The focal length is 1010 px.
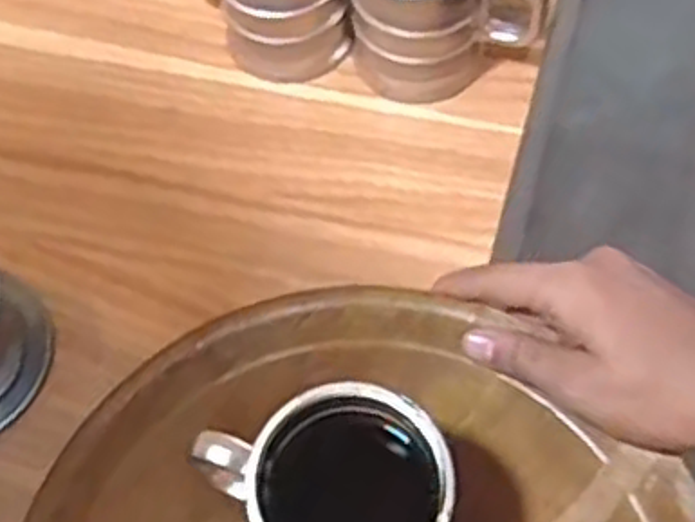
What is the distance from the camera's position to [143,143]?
1.848ft

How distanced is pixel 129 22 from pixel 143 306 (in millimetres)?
194

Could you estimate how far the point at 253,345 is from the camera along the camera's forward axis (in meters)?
0.48

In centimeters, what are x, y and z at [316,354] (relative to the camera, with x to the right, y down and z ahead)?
(-1.5, 4.4, 48.4)

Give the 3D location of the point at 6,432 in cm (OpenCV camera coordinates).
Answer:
(-16.3, 8.2, 48.2)

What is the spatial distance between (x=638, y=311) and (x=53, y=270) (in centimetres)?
29.1

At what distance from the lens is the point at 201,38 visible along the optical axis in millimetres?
594

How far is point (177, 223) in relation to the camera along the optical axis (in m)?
0.54

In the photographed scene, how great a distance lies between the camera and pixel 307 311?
488 mm

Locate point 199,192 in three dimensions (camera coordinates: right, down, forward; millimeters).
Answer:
(-80, -37, 544)

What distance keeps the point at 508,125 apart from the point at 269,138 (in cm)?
13.2

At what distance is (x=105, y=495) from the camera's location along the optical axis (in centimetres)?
45.3

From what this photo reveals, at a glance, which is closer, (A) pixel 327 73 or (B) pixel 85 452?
(B) pixel 85 452

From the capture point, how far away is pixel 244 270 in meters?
0.52

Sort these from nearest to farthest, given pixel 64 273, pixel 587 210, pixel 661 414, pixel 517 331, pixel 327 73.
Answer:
pixel 661 414, pixel 517 331, pixel 64 273, pixel 327 73, pixel 587 210

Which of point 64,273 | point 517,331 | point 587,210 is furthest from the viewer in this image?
point 587,210

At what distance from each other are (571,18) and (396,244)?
4.666ft

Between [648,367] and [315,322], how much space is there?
15.4 cm

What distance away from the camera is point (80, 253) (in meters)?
0.53

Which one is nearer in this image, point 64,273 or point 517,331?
point 517,331

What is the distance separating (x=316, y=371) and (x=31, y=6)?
1.016 ft

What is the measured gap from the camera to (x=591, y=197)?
1706 millimetres

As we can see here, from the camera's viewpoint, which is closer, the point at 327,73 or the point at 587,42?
the point at 327,73
